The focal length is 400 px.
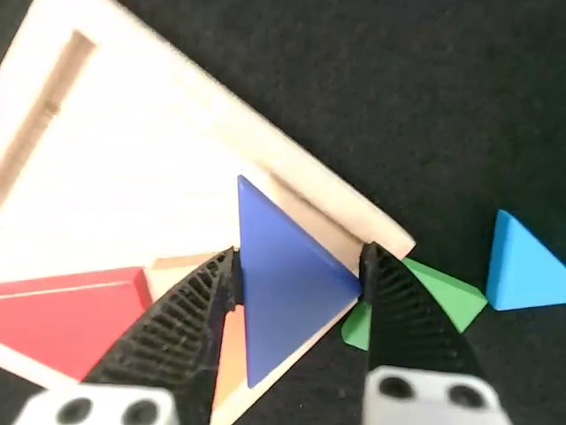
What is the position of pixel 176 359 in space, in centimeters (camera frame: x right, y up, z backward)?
(-2.2, -3.3, -8.6)

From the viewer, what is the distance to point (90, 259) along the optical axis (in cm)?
13.5

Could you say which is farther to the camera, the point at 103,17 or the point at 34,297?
the point at 34,297

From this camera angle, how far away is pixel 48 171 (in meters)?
0.122

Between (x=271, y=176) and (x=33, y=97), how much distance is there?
7.0 cm

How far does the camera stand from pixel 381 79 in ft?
0.380

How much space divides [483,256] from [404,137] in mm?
52

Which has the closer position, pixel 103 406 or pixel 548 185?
pixel 103 406

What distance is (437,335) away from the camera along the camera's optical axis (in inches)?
3.57

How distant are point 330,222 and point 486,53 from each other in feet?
0.216

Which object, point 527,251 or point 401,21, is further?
point 527,251

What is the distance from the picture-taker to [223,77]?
4.53 inches

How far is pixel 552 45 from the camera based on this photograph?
11.3cm

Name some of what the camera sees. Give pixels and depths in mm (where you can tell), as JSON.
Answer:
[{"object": "light blue triangle", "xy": [517, 266], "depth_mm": 133}, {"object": "green triangle", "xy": [442, 296]}, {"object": "dark blue triangle", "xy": [283, 284], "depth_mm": 118}, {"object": "red triangle", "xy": [62, 310], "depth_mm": 135}]

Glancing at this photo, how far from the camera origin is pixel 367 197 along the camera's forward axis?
0.426 feet

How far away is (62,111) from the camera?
4.56 inches

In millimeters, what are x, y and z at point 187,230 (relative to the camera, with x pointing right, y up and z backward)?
(-29, -8, -131)

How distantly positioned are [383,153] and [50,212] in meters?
0.106
